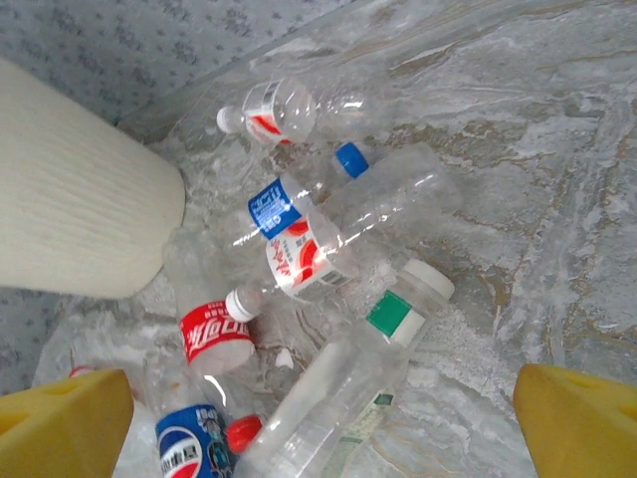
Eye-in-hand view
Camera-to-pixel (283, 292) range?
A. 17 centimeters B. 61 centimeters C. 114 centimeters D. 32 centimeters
D
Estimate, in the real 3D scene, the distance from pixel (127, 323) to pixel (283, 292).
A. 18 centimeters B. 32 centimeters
B
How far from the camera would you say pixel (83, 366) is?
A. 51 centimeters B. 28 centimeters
A
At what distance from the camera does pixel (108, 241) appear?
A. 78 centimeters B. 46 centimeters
B
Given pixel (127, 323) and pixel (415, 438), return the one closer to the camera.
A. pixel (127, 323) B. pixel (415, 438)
B
